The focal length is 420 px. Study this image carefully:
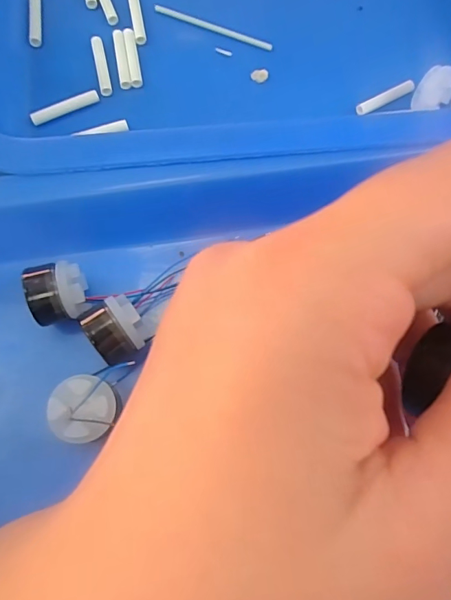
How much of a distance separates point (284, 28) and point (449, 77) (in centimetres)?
8.1

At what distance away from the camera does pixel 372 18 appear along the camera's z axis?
213 millimetres

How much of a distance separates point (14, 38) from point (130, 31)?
52 mm

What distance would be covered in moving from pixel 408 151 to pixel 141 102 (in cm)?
12.0

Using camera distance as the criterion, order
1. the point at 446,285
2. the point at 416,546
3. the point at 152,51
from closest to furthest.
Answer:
the point at 416,546 < the point at 446,285 < the point at 152,51

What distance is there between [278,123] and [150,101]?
0.06 meters

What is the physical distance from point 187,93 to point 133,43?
36 millimetres

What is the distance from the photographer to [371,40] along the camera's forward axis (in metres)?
0.21

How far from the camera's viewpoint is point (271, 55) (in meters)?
0.20

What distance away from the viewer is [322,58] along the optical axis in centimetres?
20.5

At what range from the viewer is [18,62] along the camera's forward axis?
18.7 centimetres

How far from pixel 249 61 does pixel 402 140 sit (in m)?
0.08

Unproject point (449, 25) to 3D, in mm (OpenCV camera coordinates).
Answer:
(109, -134, 206)

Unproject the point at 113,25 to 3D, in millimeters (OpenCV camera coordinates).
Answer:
(-54, -131, 202)

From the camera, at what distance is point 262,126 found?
190 mm

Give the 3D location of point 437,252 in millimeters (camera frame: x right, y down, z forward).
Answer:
(33, -7, 65)

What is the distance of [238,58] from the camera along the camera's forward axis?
0.20m

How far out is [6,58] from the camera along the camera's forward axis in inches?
7.09

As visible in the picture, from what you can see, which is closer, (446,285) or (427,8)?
(446,285)

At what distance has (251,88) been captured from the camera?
0.646ft

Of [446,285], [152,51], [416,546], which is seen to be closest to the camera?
[416,546]

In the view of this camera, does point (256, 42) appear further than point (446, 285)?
Yes

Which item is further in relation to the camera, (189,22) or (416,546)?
(189,22)
